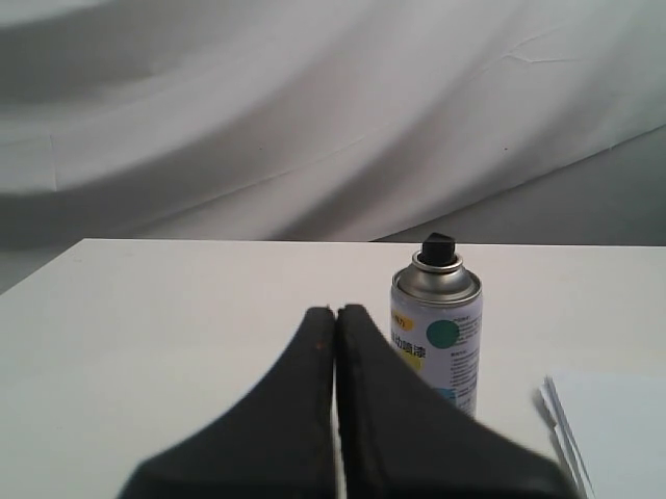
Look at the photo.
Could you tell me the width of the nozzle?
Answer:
20 mm wide.
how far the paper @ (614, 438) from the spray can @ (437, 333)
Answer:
I'd say 185 mm.
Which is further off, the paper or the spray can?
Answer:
The paper lies farther out.
